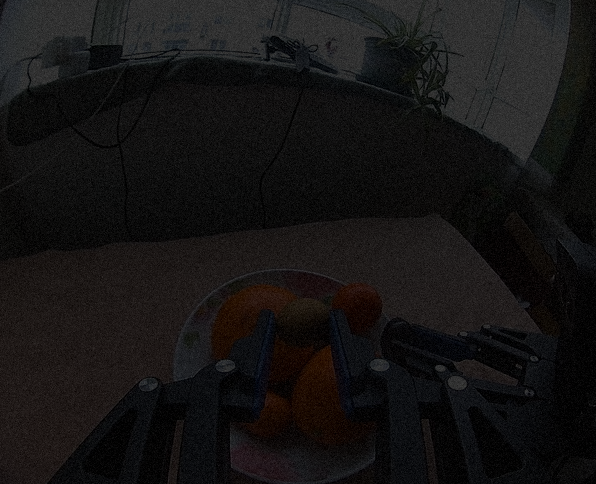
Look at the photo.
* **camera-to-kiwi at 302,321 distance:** 11.1 cm
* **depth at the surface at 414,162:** 54.1 cm
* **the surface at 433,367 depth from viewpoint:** 12.9 cm
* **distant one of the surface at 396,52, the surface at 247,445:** the surface at 396,52
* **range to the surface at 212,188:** 39.7 cm
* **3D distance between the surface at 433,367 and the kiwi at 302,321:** 9.2 cm
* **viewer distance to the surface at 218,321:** 16.2 cm
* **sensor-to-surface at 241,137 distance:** 36.4 cm
